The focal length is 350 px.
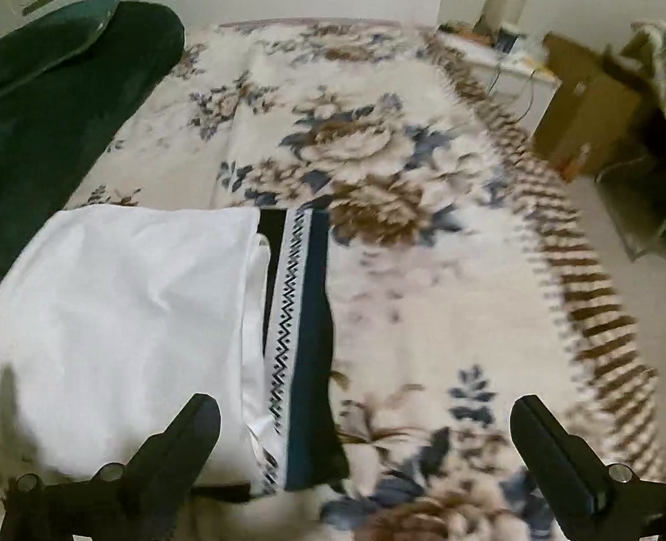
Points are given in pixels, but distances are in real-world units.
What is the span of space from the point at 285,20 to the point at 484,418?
121.5 centimetres

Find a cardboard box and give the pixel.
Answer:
(583, 104)

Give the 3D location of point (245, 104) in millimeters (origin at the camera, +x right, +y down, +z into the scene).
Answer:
(-172, -319, 604)

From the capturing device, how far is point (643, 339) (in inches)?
36.60

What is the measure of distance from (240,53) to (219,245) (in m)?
0.746

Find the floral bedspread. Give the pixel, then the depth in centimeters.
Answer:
[424,309], 37.9 centimeters

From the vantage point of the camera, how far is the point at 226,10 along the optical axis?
36.47 inches

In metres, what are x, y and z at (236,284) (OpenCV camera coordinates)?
(-0.070, 0.010, 0.250)

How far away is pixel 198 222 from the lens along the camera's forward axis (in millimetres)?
270

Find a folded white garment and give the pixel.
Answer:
[128, 320]

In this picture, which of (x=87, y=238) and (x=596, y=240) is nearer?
(x=87, y=238)

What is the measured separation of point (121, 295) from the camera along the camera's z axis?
0.229m

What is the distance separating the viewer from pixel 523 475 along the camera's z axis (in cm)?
27.3

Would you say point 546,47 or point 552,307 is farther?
point 546,47

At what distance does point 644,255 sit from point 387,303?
161.7cm

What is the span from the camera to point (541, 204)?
0.496 m

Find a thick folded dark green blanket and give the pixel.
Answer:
(15, 127)

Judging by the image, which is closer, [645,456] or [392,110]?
[645,456]

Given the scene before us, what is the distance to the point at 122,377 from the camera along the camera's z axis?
0.201 metres

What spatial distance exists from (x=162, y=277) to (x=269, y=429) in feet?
0.451

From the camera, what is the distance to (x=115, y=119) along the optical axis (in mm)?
548
